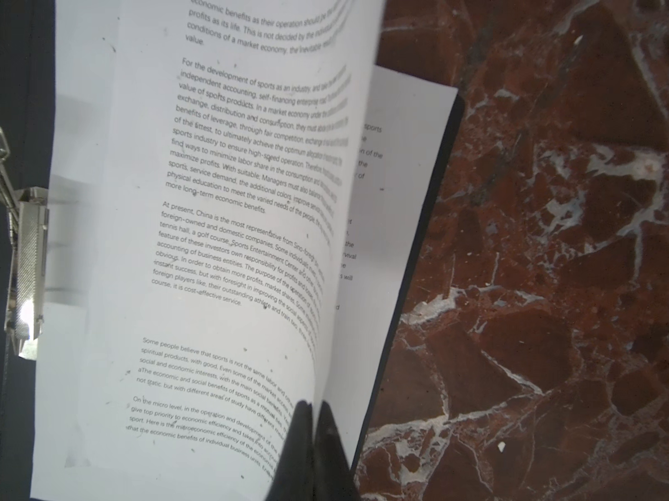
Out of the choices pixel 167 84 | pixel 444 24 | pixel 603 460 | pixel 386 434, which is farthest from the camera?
pixel 603 460

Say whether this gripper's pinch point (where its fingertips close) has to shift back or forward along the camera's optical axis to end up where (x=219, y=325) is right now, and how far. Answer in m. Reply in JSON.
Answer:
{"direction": "forward", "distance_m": 0.077}

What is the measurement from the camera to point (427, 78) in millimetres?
169

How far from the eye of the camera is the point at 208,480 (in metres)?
0.19

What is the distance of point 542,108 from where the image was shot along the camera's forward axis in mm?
181

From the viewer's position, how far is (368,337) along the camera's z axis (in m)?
0.18

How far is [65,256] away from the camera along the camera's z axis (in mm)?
152

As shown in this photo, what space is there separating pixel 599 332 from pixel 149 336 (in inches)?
11.72

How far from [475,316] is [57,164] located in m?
0.27

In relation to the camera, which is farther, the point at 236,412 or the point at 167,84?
the point at 236,412

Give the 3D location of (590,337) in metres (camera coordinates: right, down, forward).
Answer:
(0.173, 0.056, 0.211)

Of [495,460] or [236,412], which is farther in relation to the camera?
[495,460]

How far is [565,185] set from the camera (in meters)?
0.19

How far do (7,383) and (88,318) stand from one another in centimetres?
6.9

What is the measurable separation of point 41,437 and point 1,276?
10.2 cm

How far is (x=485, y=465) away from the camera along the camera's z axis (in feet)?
0.71

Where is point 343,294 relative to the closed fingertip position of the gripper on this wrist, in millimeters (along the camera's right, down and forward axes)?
(15, -26, 85)

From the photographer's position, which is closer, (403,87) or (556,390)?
(403,87)

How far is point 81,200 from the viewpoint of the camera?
14.8 cm

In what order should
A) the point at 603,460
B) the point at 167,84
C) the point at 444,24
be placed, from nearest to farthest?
1. the point at 167,84
2. the point at 444,24
3. the point at 603,460

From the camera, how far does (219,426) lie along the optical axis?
7.13 inches

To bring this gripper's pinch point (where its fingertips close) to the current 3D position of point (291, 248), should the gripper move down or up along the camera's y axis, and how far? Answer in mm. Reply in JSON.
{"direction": "up", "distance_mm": 52}

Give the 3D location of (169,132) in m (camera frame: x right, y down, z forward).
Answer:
(-0.091, -0.061, 0.148)

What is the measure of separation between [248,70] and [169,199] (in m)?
0.08

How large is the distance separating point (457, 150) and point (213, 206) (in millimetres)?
148

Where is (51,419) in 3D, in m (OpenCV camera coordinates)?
(-0.183, 0.102, 0.165)

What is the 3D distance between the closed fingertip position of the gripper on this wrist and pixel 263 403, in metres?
0.10
